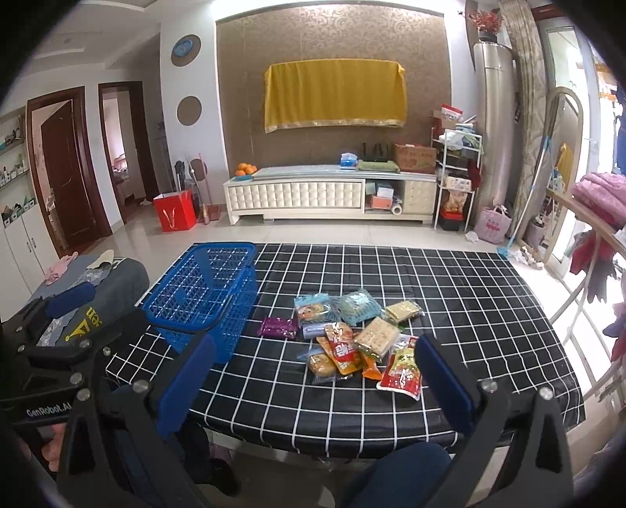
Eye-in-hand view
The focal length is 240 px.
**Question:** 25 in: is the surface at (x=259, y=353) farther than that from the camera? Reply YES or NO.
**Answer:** NO

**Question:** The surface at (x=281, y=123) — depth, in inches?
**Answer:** The camera is 68.4 in from the surface at (x=281, y=123).

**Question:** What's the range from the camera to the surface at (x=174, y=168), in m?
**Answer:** It's 1.968 m away.

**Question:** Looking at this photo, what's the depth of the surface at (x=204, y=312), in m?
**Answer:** Roughly 0.525 m.

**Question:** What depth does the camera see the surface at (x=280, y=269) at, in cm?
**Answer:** Estimated at 65.6 cm.

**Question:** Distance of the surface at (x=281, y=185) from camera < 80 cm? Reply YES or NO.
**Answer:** NO

